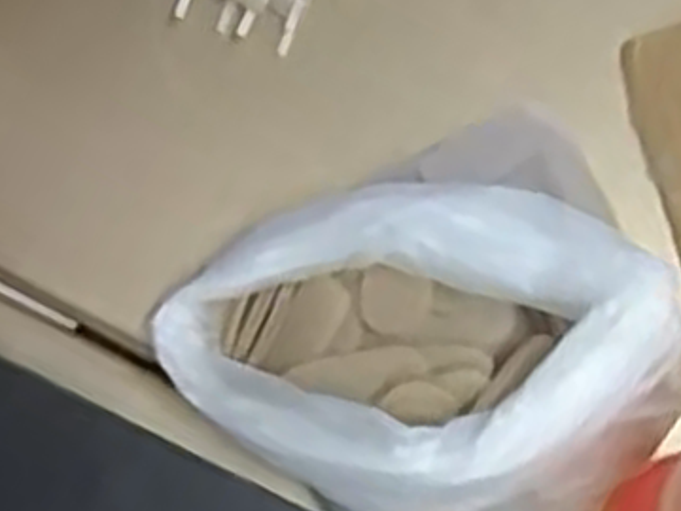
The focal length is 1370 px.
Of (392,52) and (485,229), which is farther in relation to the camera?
(392,52)

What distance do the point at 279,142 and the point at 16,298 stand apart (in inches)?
3.80

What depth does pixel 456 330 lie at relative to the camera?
1.283ft

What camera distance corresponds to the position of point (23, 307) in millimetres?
426

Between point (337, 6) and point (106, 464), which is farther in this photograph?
point (337, 6)

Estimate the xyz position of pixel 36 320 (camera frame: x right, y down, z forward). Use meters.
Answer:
(-0.095, 0.021, 0.426)

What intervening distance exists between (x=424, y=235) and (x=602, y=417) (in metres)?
0.068

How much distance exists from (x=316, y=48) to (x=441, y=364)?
0.405 feet

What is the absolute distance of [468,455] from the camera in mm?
353

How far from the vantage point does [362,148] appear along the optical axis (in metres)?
0.441

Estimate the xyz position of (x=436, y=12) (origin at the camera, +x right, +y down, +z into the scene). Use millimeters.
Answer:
(32, -81, 458)

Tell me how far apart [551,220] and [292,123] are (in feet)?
0.329

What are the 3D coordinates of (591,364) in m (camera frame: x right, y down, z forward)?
(0.065, 0.028, 0.362)

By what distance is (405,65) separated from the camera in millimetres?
453

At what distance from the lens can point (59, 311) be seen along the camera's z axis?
0.425 metres

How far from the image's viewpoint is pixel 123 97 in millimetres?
439

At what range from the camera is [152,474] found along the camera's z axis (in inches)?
15.45

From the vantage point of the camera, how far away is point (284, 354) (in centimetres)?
39.6

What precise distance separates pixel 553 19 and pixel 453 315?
0.119 m

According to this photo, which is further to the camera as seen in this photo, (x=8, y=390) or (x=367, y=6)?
(x=367, y=6)

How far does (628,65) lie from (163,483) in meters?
0.197
